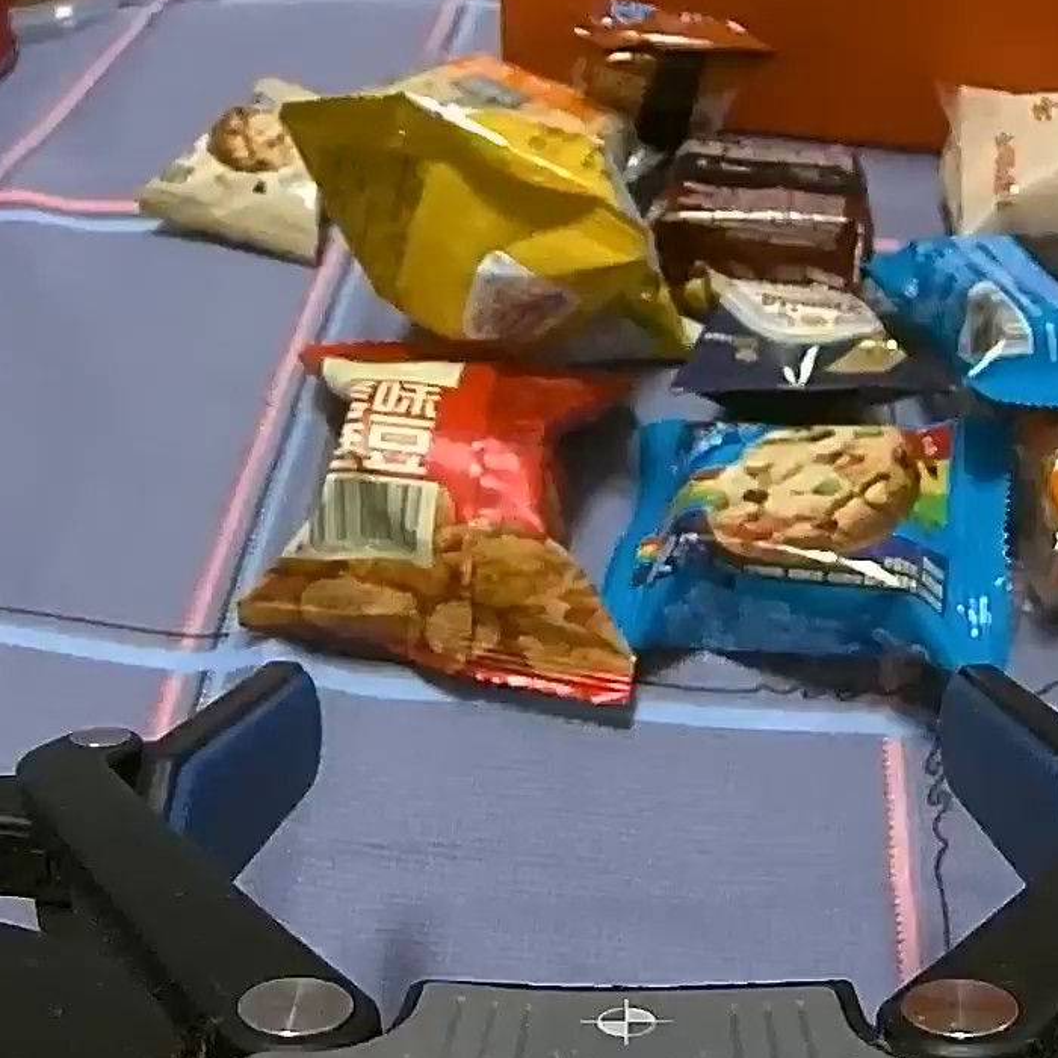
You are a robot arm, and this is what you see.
Query: If the robot turns its camera a little to the left, does the cookie packet at column 813, row 535 move toward the middle of the view?
Result: No.
Query: Does a leftward nudge carry the cookie packet at column 813, row 535 away from the centre or toward the centre of the image?
Result: Toward the centre.
